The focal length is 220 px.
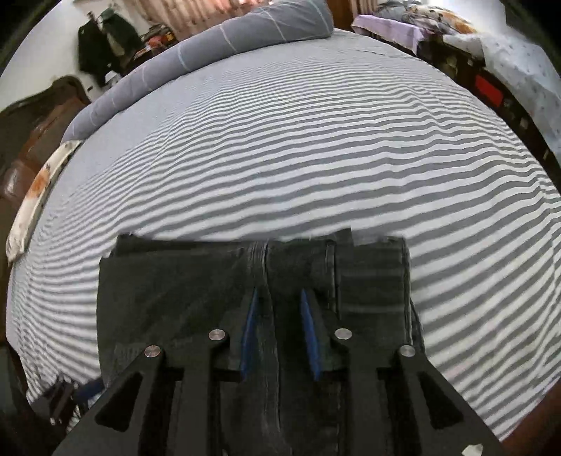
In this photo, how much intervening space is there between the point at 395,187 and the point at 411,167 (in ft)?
0.123

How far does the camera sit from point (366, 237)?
15.6 centimetres

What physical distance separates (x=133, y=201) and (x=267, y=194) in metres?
0.197

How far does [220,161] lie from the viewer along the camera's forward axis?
0.238 m

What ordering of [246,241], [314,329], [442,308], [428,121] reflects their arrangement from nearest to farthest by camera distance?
[314,329], [442,308], [246,241], [428,121]

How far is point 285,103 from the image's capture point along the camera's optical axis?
0.282 m

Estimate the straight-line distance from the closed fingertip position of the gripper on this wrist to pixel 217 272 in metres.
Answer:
0.048

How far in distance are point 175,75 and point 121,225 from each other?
74.3 centimetres

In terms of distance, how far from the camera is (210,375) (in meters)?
0.058

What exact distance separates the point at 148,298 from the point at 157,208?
0.117 m

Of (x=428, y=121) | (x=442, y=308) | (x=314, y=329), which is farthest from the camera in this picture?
(x=428, y=121)

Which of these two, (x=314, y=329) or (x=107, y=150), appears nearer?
(x=314, y=329)

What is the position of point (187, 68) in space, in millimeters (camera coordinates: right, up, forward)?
(-357, 652, 581)

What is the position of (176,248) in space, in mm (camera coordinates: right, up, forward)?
(-88, -9, 168)

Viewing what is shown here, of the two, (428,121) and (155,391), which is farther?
(428,121)

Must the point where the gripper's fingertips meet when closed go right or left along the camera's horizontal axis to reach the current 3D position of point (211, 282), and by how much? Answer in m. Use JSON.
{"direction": "left", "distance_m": 0.048}

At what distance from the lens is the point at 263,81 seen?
35.1cm

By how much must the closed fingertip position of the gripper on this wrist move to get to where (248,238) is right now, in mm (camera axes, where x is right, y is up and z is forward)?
(-27, 36, 46)

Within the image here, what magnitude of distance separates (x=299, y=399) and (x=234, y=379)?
0.070 metres

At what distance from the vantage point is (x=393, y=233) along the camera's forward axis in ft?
0.503

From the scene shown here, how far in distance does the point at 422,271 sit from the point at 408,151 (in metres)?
0.136

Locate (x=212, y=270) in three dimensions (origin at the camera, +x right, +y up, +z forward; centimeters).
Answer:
(-4.8, -2.2, 14.6)

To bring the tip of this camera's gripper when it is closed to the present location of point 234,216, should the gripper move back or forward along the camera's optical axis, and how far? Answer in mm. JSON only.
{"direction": "forward", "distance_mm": 62}

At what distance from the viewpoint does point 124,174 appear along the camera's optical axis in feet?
0.974

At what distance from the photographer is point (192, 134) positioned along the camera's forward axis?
0.966 feet

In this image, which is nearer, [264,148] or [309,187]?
[309,187]

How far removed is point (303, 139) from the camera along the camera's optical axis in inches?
8.89
